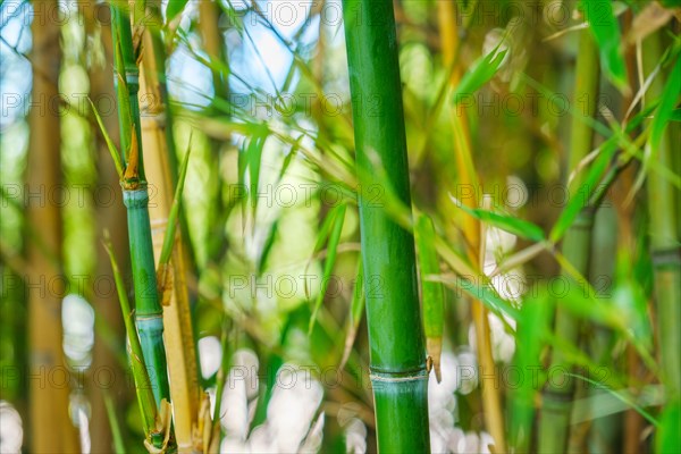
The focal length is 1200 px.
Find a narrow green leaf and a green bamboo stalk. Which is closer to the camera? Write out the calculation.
Narrow green leaf: at (430, 291), depth: about 114.0 cm
Green bamboo stalk: at (664, 241), depth: about 128.8 cm
Depths: 114.0 < 128.8
Closer to the camera: narrow green leaf
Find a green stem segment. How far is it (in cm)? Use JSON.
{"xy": [145, 292], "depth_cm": 104.4}
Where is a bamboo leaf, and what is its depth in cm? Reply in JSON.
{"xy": [170, 234], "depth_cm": 106.6}
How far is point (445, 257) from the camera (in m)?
1.22
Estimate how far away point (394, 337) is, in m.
1.02
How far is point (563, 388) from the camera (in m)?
1.33
